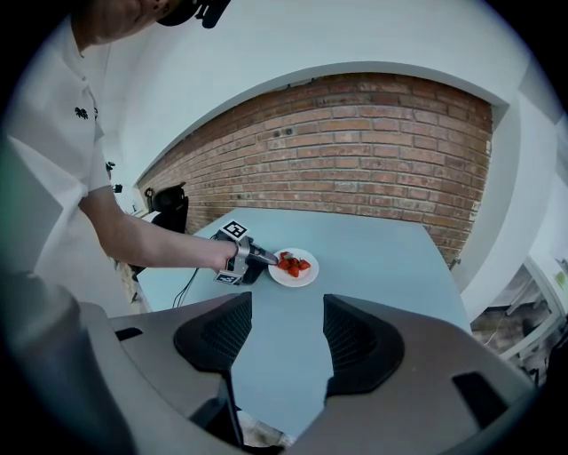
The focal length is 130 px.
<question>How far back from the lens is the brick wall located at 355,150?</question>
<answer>Its depth is about 0.519m.</answer>
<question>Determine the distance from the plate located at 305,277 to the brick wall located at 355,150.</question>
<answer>Estimated: 0.574m.</answer>
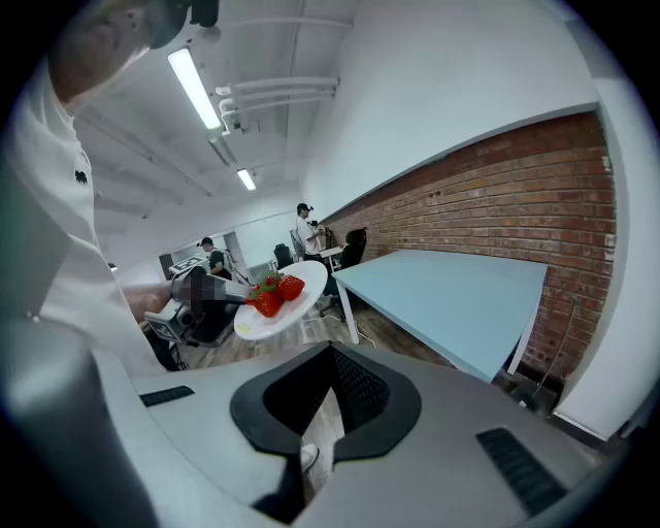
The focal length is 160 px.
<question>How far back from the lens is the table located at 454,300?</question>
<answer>Its depth is about 0.484m.</answer>
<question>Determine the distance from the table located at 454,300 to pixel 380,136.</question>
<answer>Estimated: 1.372m.</answer>
